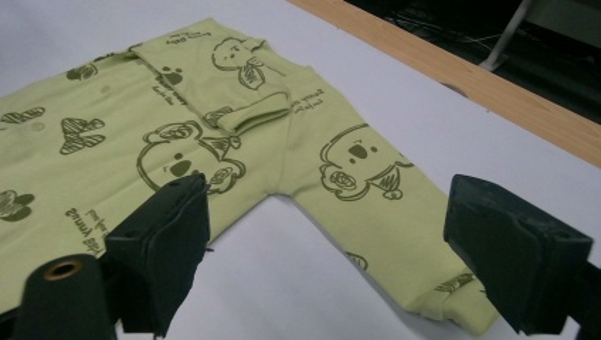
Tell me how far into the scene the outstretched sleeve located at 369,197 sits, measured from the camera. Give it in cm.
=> approx. 23.2 centimeters
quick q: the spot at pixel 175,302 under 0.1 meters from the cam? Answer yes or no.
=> yes
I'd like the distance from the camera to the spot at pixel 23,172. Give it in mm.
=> approx. 228 millimeters
